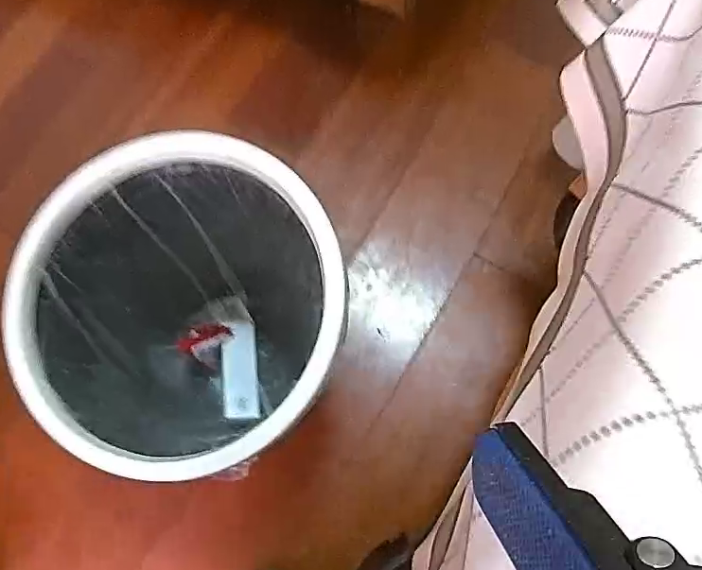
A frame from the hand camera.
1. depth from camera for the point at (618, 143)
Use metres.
0.390m.
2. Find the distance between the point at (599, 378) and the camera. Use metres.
0.223m.
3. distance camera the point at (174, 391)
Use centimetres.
58.6cm.
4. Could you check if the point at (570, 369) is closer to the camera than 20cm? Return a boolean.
False
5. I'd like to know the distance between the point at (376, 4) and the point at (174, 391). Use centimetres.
60.5cm.
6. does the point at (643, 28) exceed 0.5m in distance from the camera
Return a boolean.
False
